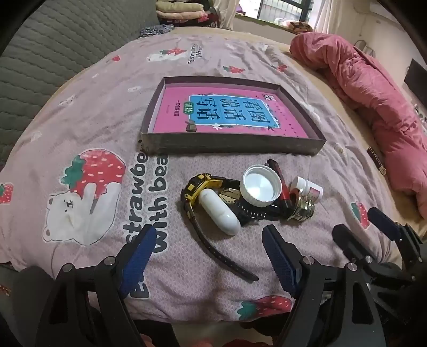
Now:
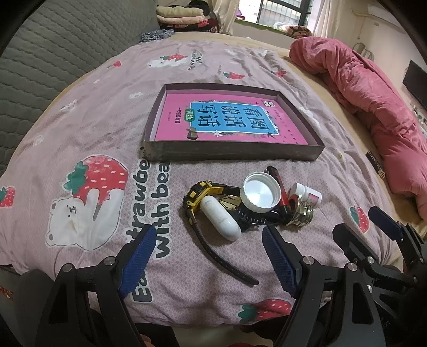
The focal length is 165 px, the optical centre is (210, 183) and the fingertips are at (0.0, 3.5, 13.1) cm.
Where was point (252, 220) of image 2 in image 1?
[252, 214]
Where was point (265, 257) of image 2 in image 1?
[265, 252]
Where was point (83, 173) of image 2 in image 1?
[80, 167]
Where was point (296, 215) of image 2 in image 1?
[297, 209]
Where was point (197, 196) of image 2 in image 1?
[195, 189]
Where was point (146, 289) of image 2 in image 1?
[143, 284]
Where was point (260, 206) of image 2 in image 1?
[261, 199]
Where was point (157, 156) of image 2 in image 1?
[155, 149]
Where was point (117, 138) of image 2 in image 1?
[115, 131]
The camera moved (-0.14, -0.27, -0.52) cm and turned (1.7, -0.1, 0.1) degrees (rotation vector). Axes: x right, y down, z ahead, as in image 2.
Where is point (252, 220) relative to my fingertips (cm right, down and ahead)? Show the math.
Same point in image 1: (252, 214)
Lens distortion: small
Without the rotation = (252, 214) rotated by (-1.7, 0.1, -0.1) degrees = (253, 219)
Disparity in x = 253 - 252 = 1 px, too small to triangulate
Depth: about 19.0 cm
Right of the camera: about 5.1 cm
Down from the camera: about 4.5 cm
From the fingertips = (right, down, depth) - fingertips = (5.1, 4.5, 19.0) - (0.0, 3.5, 13.1) = (5.1, 1.0, 5.9) cm
Between the fingers? no
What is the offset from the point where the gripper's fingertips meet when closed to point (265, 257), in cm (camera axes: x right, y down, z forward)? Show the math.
Same point in image 1: (265, 252)
Lens distortion: too large to triangulate
Depth: about 17.7 cm
Right of the camera: about 6.6 cm
Down from the camera: about 9.0 cm
From the fingertips = (right, down, depth) - fingertips = (6.6, 9.0, 17.7) - (0.0, 3.5, 13.1) = (6.6, 5.5, 4.6) cm
Between the fingers? no
